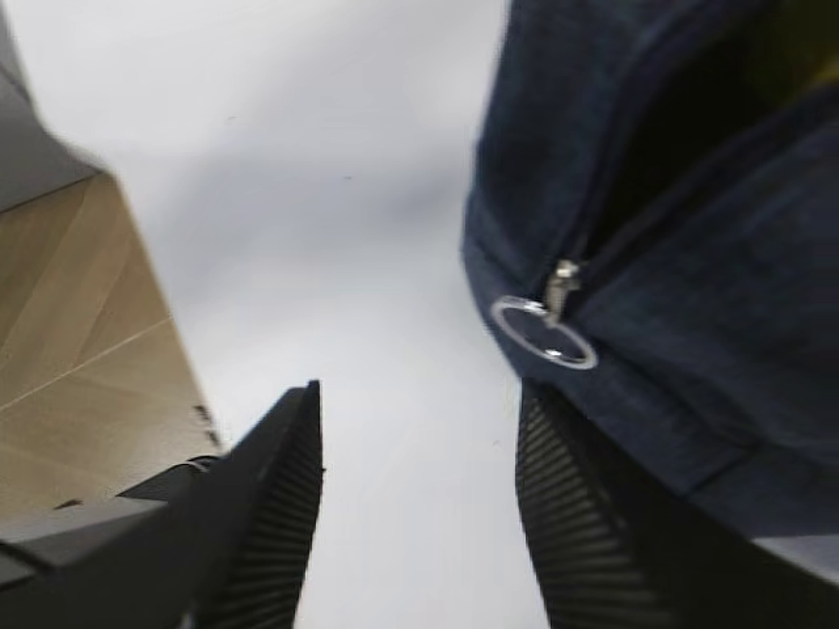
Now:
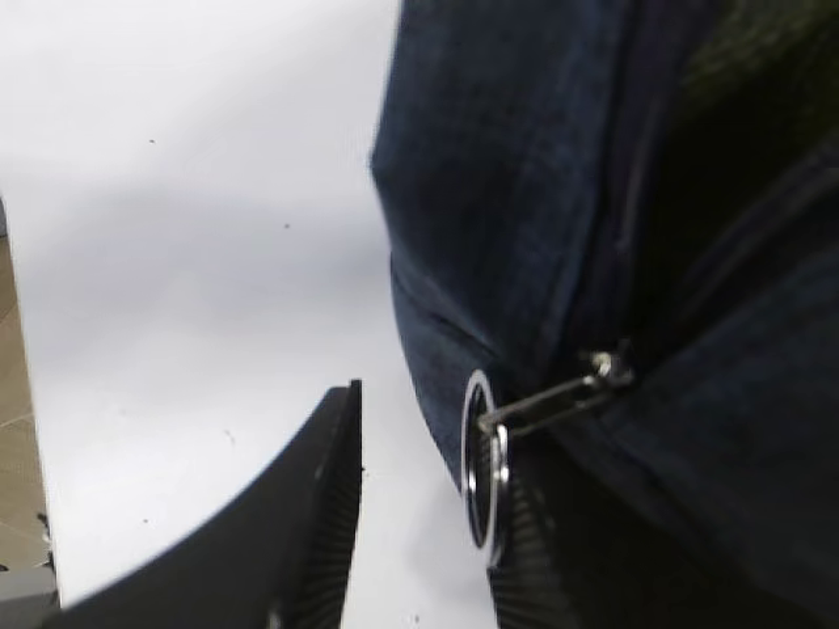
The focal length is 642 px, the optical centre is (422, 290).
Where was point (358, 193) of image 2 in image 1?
[419, 138]
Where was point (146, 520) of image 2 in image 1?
hidden
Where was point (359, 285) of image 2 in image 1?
[428, 214]
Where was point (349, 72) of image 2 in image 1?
[401, 32]
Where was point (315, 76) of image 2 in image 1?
[372, 37]
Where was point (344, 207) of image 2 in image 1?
[409, 151]
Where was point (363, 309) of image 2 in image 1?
[434, 234]
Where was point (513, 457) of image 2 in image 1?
on the gripper
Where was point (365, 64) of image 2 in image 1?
[413, 24]
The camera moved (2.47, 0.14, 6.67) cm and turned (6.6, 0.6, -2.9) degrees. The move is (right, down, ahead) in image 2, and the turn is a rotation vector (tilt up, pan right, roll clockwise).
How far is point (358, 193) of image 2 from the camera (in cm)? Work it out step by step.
Match in image 1: (419, 138)
Lens distortion: small
With the camera's turn undone = (419, 138) rotated by (-6.6, -0.6, 2.9) degrees = (418, 214)
Shift in x = 418 − 358 = 60 px
Pixels from centre = 418 − 422 = -4 px
Depth = (focal length × move right − pixels from centre × move ahead) / shift = (642 × 2.47 − (-4) × 6.67) / 60 = (1585.74 − (-26.68)) / 60 = 1612.42 / 60 = 26.9 cm
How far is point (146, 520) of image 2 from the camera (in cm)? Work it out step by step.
Match in image 1: hidden, so can't triangulate
Depth ≈ 21.0 cm
